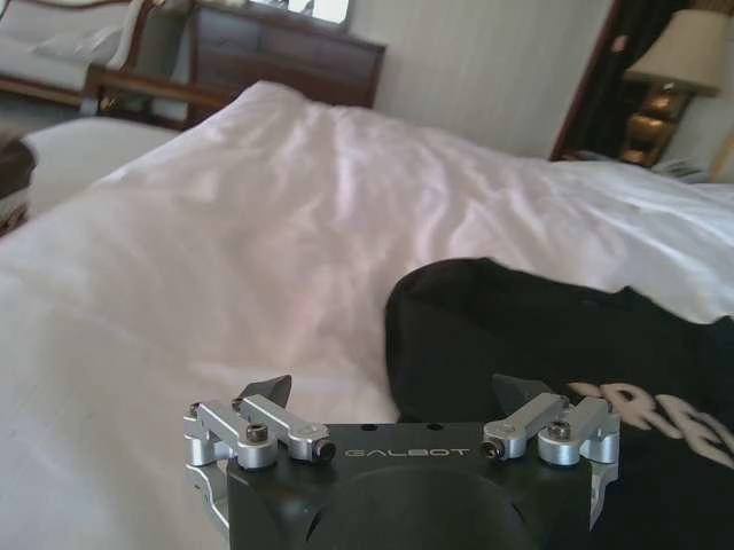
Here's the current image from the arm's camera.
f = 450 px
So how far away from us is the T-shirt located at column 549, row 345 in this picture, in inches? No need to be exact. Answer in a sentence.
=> The T-shirt located at column 549, row 345 sits 14in from the camera.
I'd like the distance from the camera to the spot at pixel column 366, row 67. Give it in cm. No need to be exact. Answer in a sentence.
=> The distance from the camera to the spot at pixel column 366, row 67 is 282cm.
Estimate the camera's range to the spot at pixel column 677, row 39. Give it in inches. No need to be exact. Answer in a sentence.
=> The depth of the spot at pixel column 677, row 39 is 84in.
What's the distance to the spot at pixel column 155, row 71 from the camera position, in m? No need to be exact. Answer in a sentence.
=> Measured from the camera, the spot at pixel column 155, row 71 is 2.73m away.
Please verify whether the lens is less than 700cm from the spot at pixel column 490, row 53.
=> Yes.
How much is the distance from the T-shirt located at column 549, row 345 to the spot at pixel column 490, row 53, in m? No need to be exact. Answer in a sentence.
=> The distance from the T-shirt located at column 549, row 345 to the spot at pixel column 490, row 53 is 3.48m.
